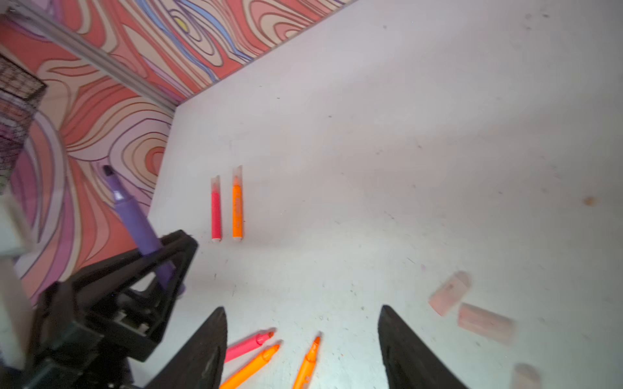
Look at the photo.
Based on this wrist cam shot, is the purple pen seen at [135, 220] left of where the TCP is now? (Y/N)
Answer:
Y
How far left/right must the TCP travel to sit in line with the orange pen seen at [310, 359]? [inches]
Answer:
right: 0.6
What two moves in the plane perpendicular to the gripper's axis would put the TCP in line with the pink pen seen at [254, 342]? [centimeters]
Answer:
left: 5.9, down: 22.2
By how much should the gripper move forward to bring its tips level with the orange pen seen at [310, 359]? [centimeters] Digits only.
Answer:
8.7
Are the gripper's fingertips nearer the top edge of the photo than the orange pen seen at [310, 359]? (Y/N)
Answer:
Y
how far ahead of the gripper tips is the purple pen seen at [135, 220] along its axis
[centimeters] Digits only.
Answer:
8.0
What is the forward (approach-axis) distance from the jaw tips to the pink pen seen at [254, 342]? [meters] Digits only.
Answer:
0.122
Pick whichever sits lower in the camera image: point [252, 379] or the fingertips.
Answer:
point [252, 379]
